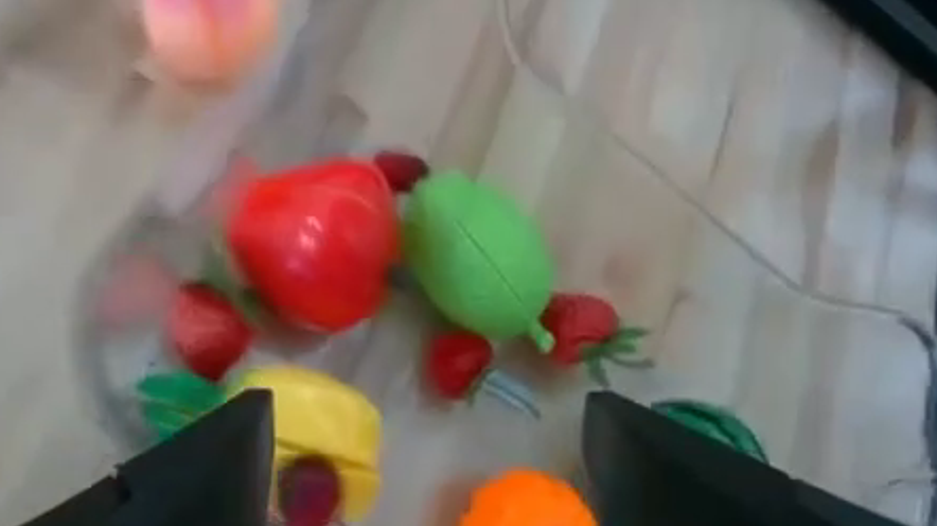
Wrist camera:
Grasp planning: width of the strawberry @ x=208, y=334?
About 1.1 in.
